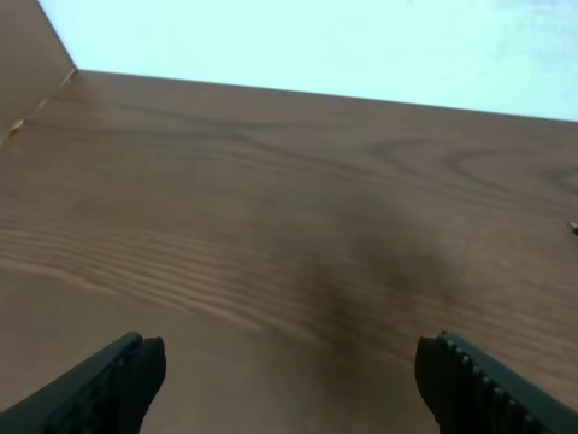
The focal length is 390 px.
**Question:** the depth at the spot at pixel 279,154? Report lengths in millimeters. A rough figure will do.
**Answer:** 508 millimetres.

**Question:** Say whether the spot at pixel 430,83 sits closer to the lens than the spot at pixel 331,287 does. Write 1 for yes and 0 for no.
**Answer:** 0

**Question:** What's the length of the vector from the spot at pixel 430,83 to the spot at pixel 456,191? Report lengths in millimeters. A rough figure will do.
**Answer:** 160 millimetres.

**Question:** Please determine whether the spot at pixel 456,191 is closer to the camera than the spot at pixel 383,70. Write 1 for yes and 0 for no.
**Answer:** 1

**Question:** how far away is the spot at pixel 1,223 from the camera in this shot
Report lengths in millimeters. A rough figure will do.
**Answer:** 473 millimetres.

